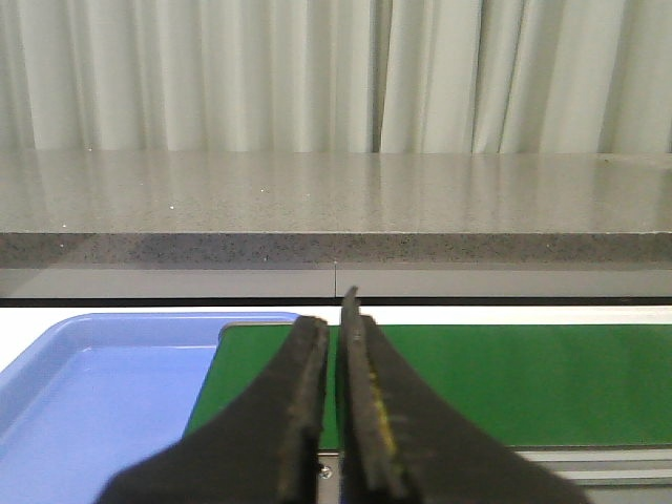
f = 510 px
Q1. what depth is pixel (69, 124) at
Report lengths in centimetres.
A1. Estimated at 112.9 cm.

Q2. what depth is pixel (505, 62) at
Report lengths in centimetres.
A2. Estimated at 111.1 cm.

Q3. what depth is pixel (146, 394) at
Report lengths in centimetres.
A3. Estimated at 45.6 cm.

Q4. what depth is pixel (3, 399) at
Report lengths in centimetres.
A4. Estimated at 41.3 cm.

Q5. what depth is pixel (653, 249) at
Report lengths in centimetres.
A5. Estimated at 61.4 cm.

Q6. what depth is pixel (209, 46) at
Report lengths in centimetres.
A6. Estimated at 107.4 cm.

